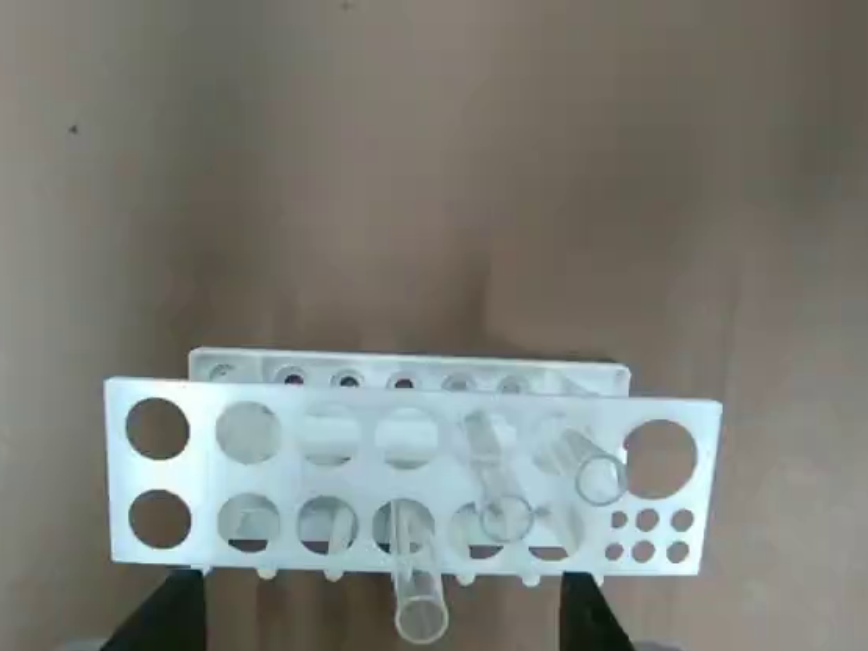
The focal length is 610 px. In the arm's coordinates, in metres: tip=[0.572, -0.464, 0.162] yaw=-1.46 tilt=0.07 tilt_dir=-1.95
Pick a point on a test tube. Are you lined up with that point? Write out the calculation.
Test tube: at (410, 556)
Spot straight below the gripper: (387, 497)
Gap right in the picture ≈ 0.007 m
Gap up in the picture ≈ -0.018 m
Picture right, in the arm's axes = (cos(yaw), sin(yaw)) = (cos(-1.46), sin(-1.46)) = (0.111, -0.994)
Picture up, in the arm's axes = (-sin(yaw), cos(yaw)) = (0.994, 0.111)
Move = gap right · picture right + gap up · picture up = 0.007 · (0.111, -0.994) + (-0.018) · (0.994, 0.111) = (-0.017, -0.009) m
New position = tip + move = (0.572, -0.464) + (-0.017, -0.009) = (0.555, -0.473) m
Distance to move = √((-0.017)² + (-0.009)²) = 0.019 m
Lined up (within 0.02 m)? 0.019 < 0.02, so yes
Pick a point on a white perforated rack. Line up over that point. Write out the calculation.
White perforated rack: at (313, 470)
Spot straight below the gripper: (387, 497)
Gap right in the picture ≈ -0.026 m
Gap up in the picture ≈ 0.011 m
Picture right, in the arm's axes = (cos(yaw), sin(yaw)) = (cos(-1.46), sin(-1.46)) = (0.111, -0.994)
Picture up, in the arm's axes = (-sin(yaw), cos(yaw)) = (0.994, 0.111)
Move = gap right · picture right + gap up · picture up = -0.026 · (0.111, -0.994) + 0.011 · (0.994, 0.111) = (0.008, 0.027) m
New position = tip + move = (0.572, -0.464) + (0.008, 0.027) = (0.580, -0.437) m
Distance to move = √(0.008² + 0.027²) = 0.028 m
Lined up before the move (within 0.02 m)? 0.028 ≥ 0.02, so no
